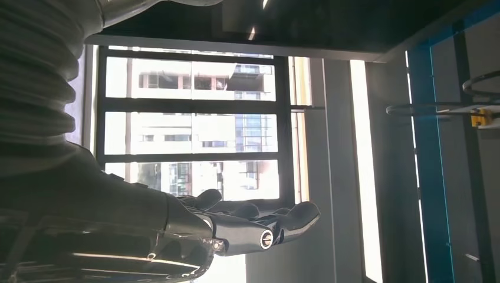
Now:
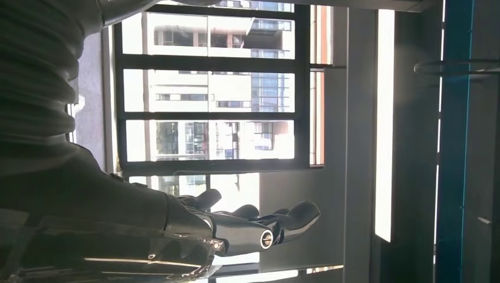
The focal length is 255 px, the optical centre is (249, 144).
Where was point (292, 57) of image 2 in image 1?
[273, 99]
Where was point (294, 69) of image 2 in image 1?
[275, 110]
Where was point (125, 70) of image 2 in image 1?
[107, 113]
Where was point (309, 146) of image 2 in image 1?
[293, 185]
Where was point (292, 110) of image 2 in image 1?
[275, 149]
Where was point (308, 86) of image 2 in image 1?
[290, 126]
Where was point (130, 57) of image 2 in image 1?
[113, 100]
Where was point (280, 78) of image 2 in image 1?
[263, 118]
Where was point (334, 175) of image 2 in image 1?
[321, 214]
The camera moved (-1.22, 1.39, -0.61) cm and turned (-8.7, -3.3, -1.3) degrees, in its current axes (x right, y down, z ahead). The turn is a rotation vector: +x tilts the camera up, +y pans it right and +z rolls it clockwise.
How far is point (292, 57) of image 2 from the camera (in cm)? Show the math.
Same point in image 1: (273, 99)
Lens distortion: small
Corrected for the turn = (273, 99) rotated by (8.7, 3.3, 1.3) degrees = (291, 58)
Shift in x = 291 − 292 = -1 px, too small to triangulate
Depth ≈ 257.3 cm
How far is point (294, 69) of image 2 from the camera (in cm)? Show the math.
Same point in image 1: (275, 110)
Lens distortion: small
Corrected for the turn = (275, 110) rotated by (8.7, 3.3, 1.3) degrees = (292, 70)
Shift in x = 292 − 294 = -2 px, too small to triangulate
Depth ≈ 258.9 cm
